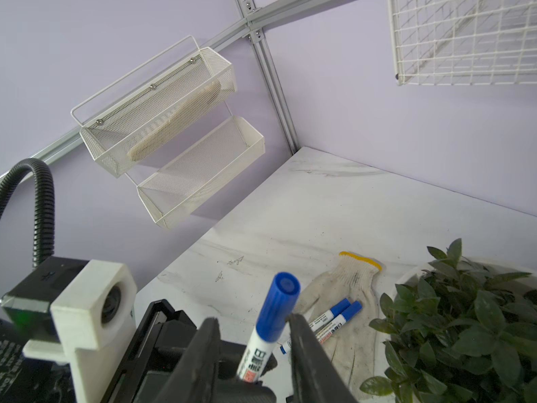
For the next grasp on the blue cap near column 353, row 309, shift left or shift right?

right

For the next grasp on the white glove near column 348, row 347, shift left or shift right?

right

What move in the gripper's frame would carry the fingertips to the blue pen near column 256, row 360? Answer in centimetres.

right by 0.4 centimetres; down by 3.9 centimetres; forward by 1.0 centimetres

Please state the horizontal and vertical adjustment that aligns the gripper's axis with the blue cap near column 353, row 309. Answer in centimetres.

right by 17.1 centimetres; down by 23.6 centimetres

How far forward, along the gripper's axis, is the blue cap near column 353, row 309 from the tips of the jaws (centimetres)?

19.3 centimetres

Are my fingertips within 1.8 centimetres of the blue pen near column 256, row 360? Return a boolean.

false

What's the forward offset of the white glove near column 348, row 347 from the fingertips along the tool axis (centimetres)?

15.3 centimetres

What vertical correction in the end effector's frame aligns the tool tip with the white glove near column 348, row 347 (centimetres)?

down by 26.6 centimetres

